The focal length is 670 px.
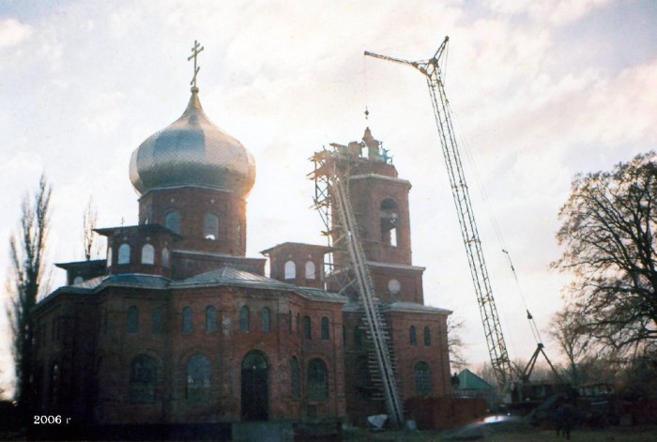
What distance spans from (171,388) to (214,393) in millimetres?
2162

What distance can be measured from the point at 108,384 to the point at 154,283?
523cm

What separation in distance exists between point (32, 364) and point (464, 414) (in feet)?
78.8

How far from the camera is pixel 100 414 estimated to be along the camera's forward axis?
2984cm

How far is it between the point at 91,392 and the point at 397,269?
19663 mm

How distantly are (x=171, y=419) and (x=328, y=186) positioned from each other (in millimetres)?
19779

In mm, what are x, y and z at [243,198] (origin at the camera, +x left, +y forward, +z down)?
(5193, 40875, -1377)

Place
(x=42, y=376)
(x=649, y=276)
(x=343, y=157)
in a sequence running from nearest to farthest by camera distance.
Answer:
(x=649, y=276), (x=42, y=376), (x=343, y=157)

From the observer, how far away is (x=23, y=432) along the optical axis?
34.3m

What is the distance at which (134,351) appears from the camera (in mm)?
31219

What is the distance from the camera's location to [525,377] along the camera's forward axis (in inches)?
1565

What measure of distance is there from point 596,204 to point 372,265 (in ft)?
49.6

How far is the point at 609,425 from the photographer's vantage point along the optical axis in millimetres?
33656

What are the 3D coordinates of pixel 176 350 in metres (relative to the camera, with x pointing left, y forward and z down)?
(7.13, 31.45, 6.09)

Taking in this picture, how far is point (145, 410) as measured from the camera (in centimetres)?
3061

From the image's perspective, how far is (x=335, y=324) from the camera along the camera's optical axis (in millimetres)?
37344

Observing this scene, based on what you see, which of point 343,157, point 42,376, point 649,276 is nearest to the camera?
point 649,276

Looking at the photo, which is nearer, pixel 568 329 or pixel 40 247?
pixel 568 329

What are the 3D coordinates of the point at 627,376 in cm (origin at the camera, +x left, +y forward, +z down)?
(-1262, 2822, 658)

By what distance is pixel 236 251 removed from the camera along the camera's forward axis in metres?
39.6

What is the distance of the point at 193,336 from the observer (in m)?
31.6

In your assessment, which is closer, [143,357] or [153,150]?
[143,357]
